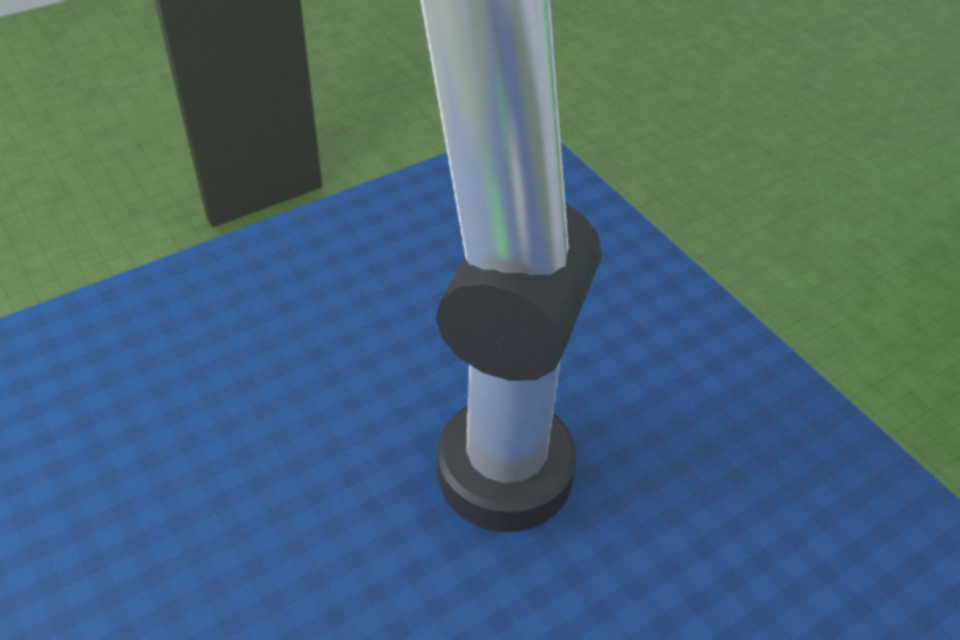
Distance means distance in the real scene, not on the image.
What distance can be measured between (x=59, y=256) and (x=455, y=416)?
5.738 ft

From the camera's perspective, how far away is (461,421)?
70.7 cm

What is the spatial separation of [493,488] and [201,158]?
5.366 feet

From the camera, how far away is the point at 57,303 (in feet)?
2.695

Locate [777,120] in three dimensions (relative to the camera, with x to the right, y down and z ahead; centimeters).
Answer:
(80.2, -53.8, 260.9)

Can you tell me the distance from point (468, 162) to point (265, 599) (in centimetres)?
34.1

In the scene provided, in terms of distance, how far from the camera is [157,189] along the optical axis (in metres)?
2.343

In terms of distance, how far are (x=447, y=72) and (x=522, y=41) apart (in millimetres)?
39

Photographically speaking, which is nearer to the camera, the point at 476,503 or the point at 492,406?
the point at 492,406

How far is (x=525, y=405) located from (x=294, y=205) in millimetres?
1803

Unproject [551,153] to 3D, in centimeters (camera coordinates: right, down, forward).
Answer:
(3.6, -8.4, 48.6)

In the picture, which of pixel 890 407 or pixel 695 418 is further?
pixel 890 407

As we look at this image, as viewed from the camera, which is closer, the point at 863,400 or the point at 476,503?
the point at 476,503

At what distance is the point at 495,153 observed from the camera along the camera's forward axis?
47.0 cm

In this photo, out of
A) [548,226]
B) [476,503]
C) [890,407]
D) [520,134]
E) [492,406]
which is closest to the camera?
[520,134]

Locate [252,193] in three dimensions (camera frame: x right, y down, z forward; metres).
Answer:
(-0.529, -0.294, 2.251)

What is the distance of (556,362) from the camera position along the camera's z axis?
0.543 meters

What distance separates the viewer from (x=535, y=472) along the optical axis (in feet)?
2.218

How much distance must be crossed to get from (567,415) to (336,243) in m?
0.276

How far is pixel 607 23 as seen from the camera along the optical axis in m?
2.919

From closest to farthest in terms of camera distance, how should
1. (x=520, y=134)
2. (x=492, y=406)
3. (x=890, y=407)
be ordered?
(x=520, y=134)
(x=492, y=406)
(x=890, y=407)

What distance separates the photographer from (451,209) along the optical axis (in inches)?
36.13

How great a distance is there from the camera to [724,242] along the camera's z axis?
7.459 ft
